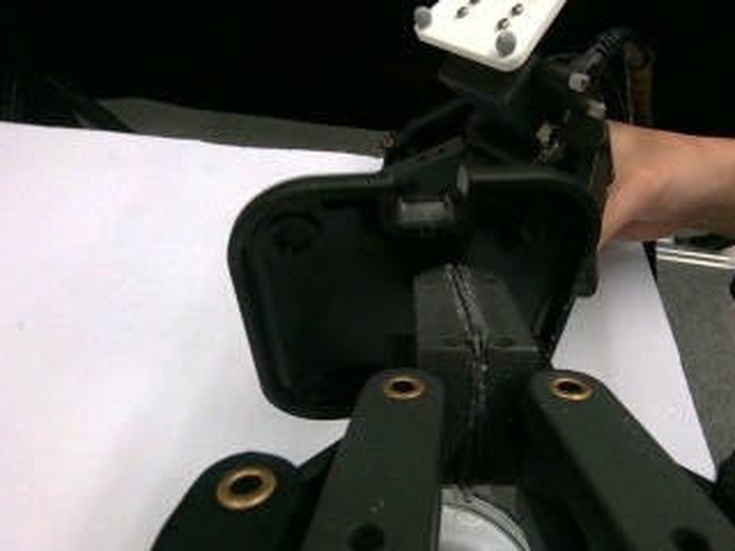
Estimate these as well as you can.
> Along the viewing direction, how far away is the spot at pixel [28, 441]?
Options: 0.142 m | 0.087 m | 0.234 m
0.234 m
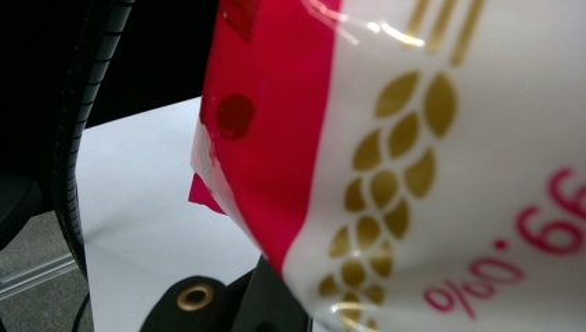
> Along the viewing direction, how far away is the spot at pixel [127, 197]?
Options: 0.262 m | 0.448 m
0.262 m
